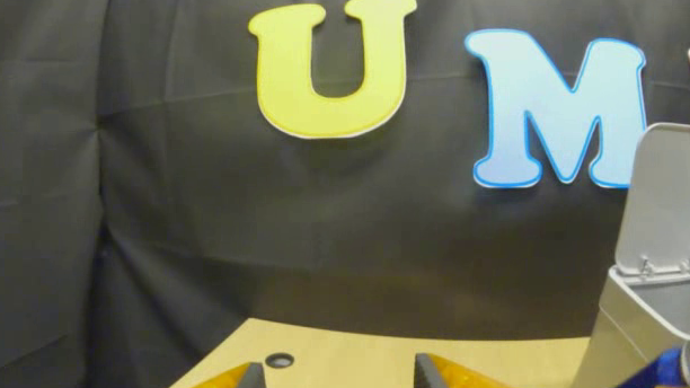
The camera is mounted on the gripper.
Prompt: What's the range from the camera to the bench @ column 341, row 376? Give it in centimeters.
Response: about 58.9 centimeters

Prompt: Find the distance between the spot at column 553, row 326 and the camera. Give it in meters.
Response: about 0.628 meters

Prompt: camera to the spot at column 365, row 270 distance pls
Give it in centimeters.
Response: about 70.0 centimeters

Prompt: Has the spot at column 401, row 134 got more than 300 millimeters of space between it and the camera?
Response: yep

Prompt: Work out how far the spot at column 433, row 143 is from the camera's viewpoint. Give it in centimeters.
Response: about 63.5 centimeters

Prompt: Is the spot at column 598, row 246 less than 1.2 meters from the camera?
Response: yep

